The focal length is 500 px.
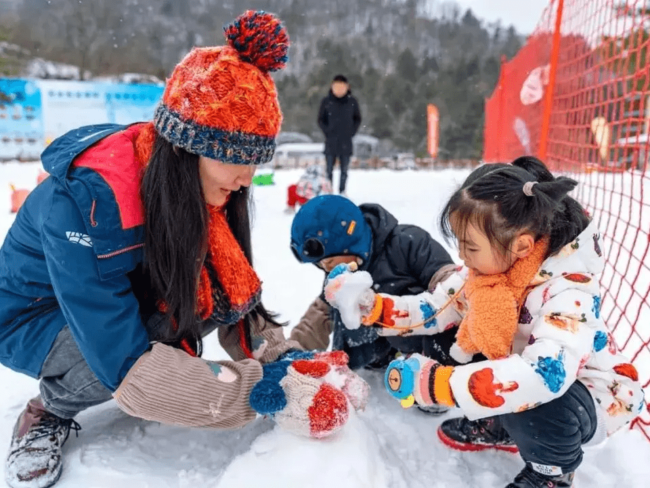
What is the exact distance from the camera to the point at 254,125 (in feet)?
3.62

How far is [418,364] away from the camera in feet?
3.72

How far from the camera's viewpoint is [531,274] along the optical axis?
1161 millimetres

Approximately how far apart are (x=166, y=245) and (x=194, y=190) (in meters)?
0.14

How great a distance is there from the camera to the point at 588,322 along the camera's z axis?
1066mm

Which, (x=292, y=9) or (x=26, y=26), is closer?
(x=26, y=26)

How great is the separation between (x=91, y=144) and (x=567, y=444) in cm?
126

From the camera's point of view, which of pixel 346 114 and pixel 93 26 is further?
pixel 93 26

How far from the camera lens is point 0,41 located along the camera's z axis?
41.7 ft

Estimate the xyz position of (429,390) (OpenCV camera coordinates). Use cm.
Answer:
(23, 32, 109)

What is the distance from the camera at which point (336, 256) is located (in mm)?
1690

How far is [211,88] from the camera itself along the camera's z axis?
1.05 meters

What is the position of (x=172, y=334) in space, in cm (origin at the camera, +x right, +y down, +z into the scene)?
(-39, 23, 129)

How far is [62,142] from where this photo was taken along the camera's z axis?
1231mm

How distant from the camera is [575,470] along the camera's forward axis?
122cm

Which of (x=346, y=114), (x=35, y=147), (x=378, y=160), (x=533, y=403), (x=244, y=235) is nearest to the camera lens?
(x=533, y=403)

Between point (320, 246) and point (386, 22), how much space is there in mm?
40670

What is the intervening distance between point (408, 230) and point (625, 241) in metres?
1.58

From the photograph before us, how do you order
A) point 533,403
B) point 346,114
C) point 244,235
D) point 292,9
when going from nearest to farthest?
point 533,403 < point 244,235 < point 346,114 < point 292,9

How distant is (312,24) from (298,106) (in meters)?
13.4

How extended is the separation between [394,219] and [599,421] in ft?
2.95

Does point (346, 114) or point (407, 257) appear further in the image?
point (346, 114)

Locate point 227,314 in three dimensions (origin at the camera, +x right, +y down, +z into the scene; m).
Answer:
(-0.27, 0.19, 1.39)
